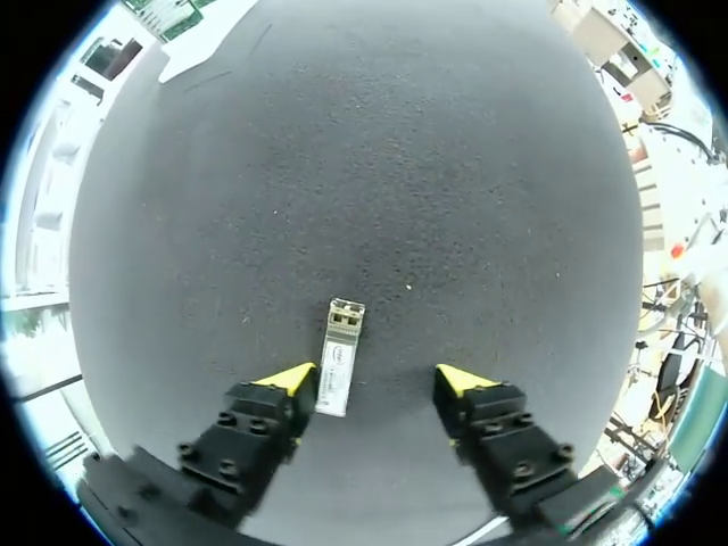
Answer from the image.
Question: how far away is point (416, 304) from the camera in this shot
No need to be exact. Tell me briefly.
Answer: Point (416, 304) sits 0.11 metres from the camera.

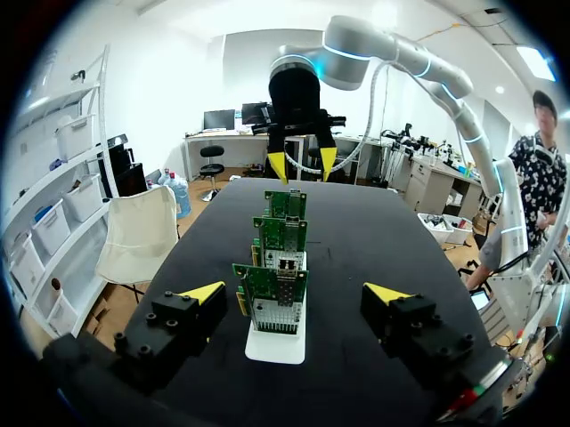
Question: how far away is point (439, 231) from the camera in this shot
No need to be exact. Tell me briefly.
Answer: Point (439, 231) sits 1.46 metres from the camera.

